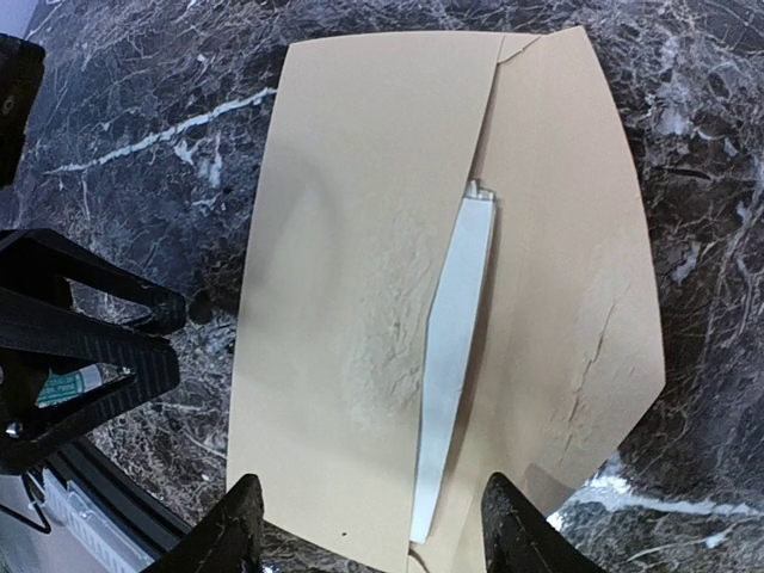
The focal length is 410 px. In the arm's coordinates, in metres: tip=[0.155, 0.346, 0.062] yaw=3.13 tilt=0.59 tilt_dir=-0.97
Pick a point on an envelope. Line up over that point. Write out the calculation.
Envelope: pixel (388, 119)
Spot straight below the gripper: (418, 440)
Error right in the picture ≈ -0.010 m
Error up in the picture ≈ 0.115 m
Picture right, in the arm's axes = (cos(yaw), sin(yaw)) = (cos(3.13), sin(3.13)) = (-1.000, 0.012)
Picture up, in the arm's axes = (-sin(yaw), cos(yaw)) = (-0.012, -1.000)
Move = error right * picture right + error up * picture up = -0.010 * (-1.000, 0.012) + 0.115 * (-0.012, -1.000) = (0.009, -0.115) m
Target = tip + move = (0.155, 0.346) + (0.009, -0.115) = (0.164, 0.231) m
Distance to move = sqrt(0.009^2 + (-0.115)^2) = 0.115 m
Lined up before the move (within 0.02 m)? 0.115 >= 0.02, so no
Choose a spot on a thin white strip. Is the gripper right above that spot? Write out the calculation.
Thin white strip: pixel (460, 285)
Spot straight below the gripper: (418, 440)
Error right in the picture ≈ 0.014 m
Error up in the picture ≈ 0.053 m
Picture right, in the arm's axes = (cos(yaw), sin(yaw)) = (cos(3.13), sin(3.13)) = (-1.000, 0.012)
Picture up, in the arm's axes = (-sin(yaw), cos(yaw)) = (-0.012, -1.000)
Move = error right * picture right + error up * picture up = 0.014 * (-1.000, 0.012) + 0.053 * (-0.012, -1.000) = (-0.015, -0.053) m
Target = tip + move = (0.155, 0.346) + (-0.015, -0.053) = (0.140, 0.293) m
Distance to move = sqrt((-0.015)^2 + (-0.053)^2) = 0.055 m
Lined up (within 0.02 m)? 0.055 >= 0.02, so no
